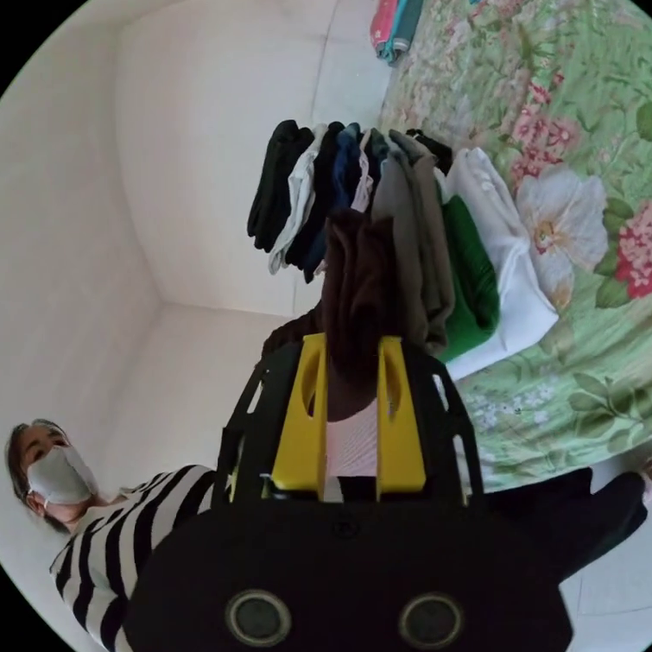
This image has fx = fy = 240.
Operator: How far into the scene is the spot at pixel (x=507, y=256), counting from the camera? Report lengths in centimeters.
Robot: Looks like 11.4 centimeters.
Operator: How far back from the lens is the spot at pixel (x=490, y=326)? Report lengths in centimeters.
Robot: The camera is 11.8 centimeters from the spot at pixel (x=490, y=326).
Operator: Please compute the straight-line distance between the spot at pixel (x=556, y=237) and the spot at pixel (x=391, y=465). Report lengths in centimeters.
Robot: Around 16.2 centimeters, point to point.
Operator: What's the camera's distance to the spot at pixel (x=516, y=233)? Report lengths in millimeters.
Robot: I'd estimate 109 millimeters.
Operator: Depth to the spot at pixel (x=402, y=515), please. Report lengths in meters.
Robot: 0.043 meters.
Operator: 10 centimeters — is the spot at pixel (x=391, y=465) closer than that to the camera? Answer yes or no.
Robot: yes
